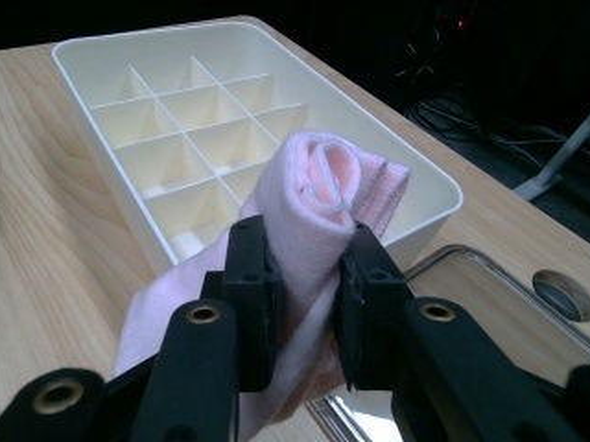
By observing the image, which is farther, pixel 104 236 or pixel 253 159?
pixel 253 159

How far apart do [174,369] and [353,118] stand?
30.1 centimetres

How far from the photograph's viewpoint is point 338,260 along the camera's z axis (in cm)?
9.0

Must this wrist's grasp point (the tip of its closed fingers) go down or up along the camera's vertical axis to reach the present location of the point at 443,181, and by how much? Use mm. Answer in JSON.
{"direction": "up", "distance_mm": 35}

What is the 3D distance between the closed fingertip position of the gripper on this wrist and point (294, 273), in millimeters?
25

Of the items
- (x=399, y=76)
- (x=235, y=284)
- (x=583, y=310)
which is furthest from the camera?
(x=399, y=76)

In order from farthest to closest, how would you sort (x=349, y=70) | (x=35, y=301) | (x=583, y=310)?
1. (x=349, y=70)
2. (x=583, y=310)
3. (x=35, y=301)

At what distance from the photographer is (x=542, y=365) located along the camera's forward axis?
0.29 meters

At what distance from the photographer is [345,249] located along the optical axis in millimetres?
89

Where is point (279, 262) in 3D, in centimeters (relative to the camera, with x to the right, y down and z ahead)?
(-0.4, 0.9, 8.9)

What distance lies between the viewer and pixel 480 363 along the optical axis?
2.30 inches

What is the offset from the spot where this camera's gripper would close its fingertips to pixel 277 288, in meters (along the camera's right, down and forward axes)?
(-0.003, 0.005, -0.031)

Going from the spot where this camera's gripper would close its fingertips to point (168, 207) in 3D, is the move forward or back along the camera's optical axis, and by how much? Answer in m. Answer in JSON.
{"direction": "forward", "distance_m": 0.159}

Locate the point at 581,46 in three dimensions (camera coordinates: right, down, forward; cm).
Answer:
(94.8, -57.9, 140.6)

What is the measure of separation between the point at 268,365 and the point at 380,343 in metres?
0.02

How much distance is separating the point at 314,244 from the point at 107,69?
33.5 cm

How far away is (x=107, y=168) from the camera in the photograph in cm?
26.7

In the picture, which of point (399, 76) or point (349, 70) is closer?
point (349, 70)

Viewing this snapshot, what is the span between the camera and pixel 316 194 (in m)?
0.09

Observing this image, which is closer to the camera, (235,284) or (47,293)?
(235,284)

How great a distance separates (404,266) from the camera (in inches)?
11.75

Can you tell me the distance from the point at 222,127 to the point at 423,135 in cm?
25.1

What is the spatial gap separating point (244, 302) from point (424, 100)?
5.865ft

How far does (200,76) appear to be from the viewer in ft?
1.25

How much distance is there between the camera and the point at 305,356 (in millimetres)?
89

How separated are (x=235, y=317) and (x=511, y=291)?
32.1 cm

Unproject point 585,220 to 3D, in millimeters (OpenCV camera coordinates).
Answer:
(976, -3, 1427)
